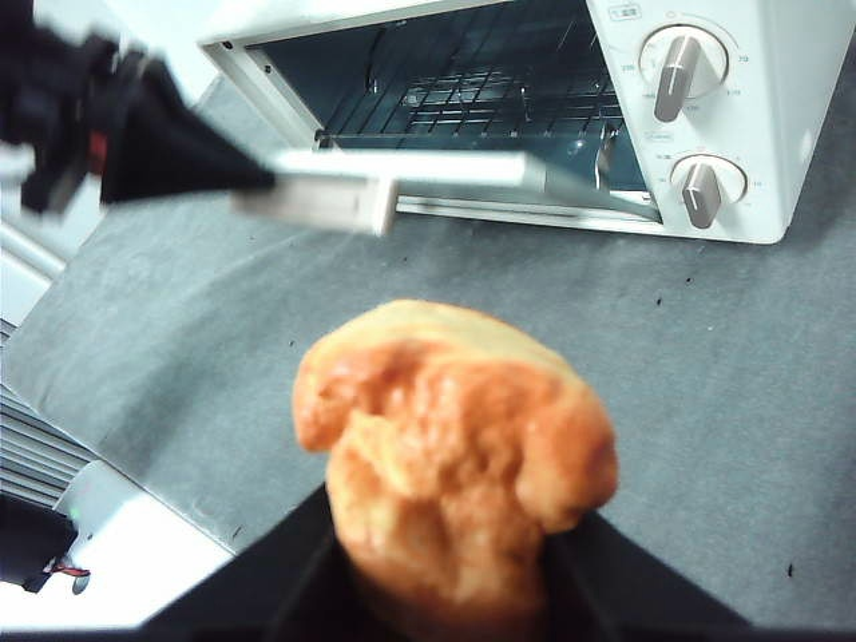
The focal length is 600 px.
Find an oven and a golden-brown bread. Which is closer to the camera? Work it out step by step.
Oven: at (789, 121), depth ≈ 28.5 cm
Golden-brown bread: at (455, 442), depth ≈ 7.8 cm
Comparison: 7.8 < 28.5
Closer to the camera: golden-brown bread
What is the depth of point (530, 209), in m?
0.422
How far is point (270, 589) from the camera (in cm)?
7.3
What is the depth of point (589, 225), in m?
0.401
